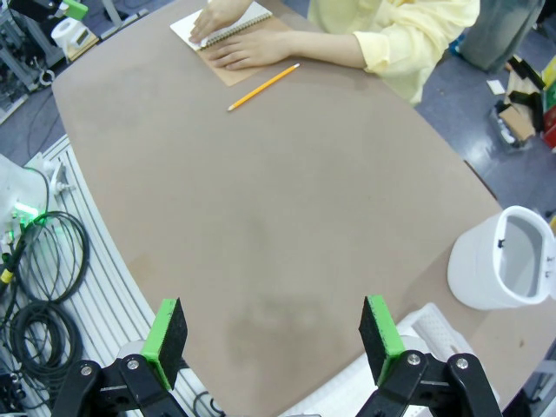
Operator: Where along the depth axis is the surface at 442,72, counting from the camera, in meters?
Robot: ~1.719m.
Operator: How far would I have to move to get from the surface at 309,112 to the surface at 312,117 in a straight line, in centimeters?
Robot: ~1.2cm.
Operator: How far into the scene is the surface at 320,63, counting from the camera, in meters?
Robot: ~0.593m.
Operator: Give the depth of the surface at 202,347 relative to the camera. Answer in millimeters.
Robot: ~438mm.
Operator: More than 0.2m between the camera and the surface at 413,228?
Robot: Yes.
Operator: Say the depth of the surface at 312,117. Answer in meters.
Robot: ~0.552m.
